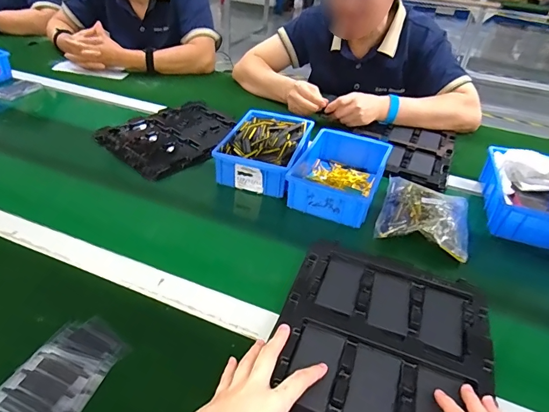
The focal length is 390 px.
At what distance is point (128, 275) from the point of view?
50.3 cm

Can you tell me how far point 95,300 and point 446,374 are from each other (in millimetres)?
395

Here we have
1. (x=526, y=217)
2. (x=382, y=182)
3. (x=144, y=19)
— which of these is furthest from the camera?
(x=144, y=19)

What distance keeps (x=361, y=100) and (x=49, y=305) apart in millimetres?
725

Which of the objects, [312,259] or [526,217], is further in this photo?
[526,217]

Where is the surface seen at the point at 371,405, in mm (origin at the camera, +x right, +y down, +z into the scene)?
(90, 185, 367)

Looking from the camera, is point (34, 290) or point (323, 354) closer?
point (323, 354)

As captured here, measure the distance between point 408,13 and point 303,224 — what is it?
654 millimetres

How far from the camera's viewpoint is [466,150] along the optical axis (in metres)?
0.946

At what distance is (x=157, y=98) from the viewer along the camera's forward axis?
39.35 inches

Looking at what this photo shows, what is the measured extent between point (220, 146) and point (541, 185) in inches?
21.97

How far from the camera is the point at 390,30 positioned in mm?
960

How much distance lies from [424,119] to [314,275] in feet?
1.996

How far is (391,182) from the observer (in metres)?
0.694

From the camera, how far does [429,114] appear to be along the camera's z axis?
0.929m

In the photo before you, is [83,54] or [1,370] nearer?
[1,370]

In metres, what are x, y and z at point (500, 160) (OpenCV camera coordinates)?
(0.398, -0.081, 0.704)

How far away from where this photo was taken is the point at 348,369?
0.395 m

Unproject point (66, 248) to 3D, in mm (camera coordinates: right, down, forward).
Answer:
(-291, 59, 538)

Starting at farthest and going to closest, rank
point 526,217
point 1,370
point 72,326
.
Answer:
point 526,217 > point 72,326 > point 1,370

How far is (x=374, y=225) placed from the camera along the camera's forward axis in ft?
1.993

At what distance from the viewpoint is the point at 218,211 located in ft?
2.320

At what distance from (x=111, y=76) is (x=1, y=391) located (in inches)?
35.90
